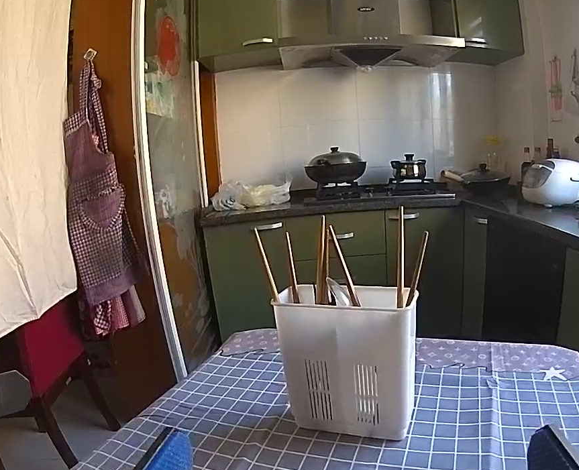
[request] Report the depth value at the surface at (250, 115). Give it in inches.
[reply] around 94.3 inches
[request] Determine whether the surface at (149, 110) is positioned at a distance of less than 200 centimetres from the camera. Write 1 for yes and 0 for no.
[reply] 1
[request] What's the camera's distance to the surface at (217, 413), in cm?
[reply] around 49.2 centimetres
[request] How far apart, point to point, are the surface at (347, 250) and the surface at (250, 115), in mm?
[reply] around 1037 millimetres
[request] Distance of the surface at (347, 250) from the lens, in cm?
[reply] around 196.5 centimetres
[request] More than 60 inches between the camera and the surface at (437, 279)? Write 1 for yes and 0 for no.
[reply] 1
